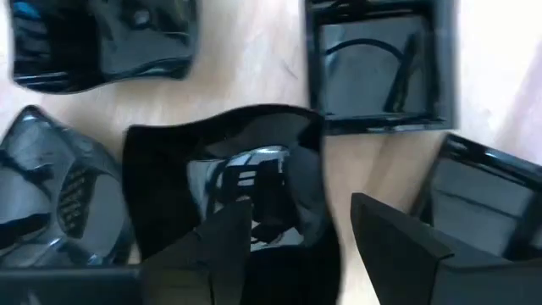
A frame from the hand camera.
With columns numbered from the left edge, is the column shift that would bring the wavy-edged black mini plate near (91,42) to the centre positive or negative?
positive
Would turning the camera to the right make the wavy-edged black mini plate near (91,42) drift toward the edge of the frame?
yes
